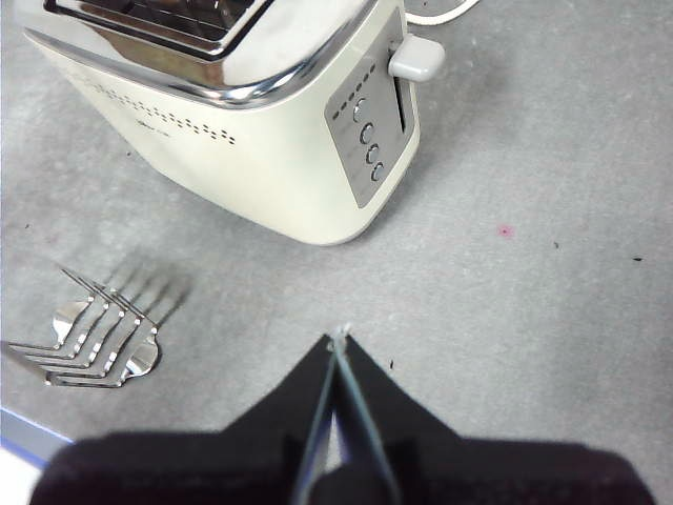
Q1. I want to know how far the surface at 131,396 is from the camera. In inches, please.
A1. ~14.5 inches

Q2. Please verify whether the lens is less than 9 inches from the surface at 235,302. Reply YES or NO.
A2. NO

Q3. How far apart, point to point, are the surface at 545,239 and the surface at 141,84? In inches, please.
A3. ~11.3 inches

